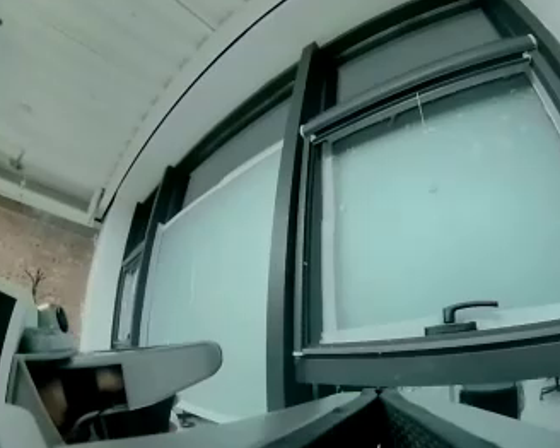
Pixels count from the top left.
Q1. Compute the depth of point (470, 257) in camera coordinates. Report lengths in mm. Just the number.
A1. 475

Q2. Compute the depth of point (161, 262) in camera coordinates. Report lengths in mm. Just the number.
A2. 1991

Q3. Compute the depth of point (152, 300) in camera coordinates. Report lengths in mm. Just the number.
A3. 1925

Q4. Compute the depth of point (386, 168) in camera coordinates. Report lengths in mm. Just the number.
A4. 763

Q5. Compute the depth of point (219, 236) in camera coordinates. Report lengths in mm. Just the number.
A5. 1375

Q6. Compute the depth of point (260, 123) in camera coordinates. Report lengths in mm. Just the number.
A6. 1715

